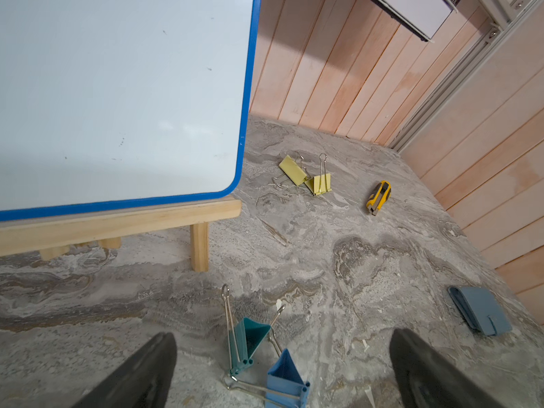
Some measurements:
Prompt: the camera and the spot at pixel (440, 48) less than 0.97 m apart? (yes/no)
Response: Yes

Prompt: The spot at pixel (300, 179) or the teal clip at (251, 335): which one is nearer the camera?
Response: The teal clip at (251, 335)

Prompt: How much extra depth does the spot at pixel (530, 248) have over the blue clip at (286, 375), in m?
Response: 0.319 m

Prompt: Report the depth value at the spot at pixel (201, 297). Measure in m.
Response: 0.227 m

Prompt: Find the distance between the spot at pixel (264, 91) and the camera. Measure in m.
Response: 0.500 m

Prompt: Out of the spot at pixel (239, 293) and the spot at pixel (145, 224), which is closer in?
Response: The spot at pixel (145, 224)

